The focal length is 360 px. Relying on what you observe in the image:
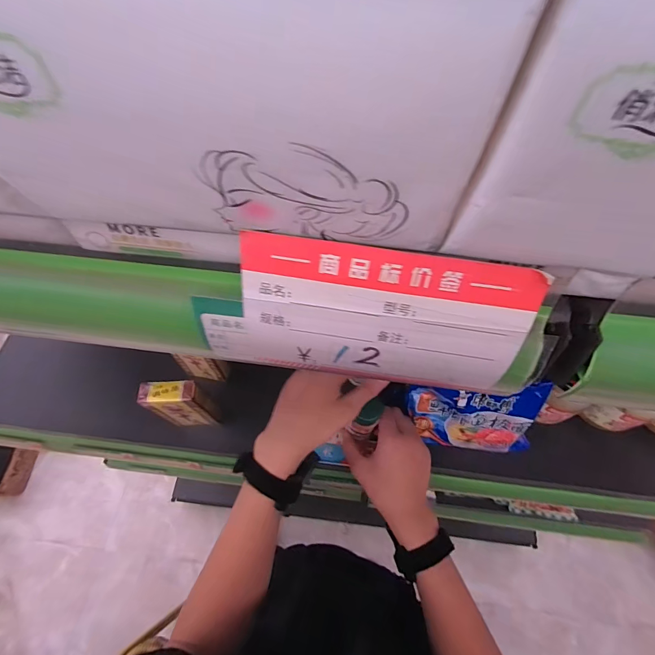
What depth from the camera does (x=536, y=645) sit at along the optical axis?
1134 mm

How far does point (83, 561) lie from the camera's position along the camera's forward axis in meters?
1.18

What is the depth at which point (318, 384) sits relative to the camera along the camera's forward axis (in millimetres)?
373

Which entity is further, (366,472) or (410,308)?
(366,472)

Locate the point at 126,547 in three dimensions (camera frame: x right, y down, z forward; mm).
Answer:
(-664, 727, 1202)

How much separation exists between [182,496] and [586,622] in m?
1.31

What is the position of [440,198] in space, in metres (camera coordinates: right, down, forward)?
(0.026, -0.030, 0.085)

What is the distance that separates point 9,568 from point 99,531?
24.8cm

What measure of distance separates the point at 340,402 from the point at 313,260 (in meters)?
0.29

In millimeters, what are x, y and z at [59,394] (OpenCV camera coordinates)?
(-494, 124, 670)

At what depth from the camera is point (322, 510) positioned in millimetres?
1177

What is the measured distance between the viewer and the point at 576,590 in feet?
3.78

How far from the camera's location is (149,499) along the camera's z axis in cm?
127.7

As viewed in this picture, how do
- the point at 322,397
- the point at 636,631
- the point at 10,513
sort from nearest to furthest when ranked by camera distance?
the point at 322,397, the point at 636,631, the point at 10,513

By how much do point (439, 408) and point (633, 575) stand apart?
1310mm

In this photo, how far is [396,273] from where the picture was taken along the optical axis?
0.11 meters

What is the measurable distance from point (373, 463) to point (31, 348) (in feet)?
1.83

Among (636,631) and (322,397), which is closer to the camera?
(322,397)

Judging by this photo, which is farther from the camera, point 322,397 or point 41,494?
point 41,494

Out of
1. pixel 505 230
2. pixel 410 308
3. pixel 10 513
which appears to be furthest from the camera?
pixel 10 513

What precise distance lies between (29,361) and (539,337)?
28.26 inches

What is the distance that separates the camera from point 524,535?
1114 mm

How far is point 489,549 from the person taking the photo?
1.24 metres
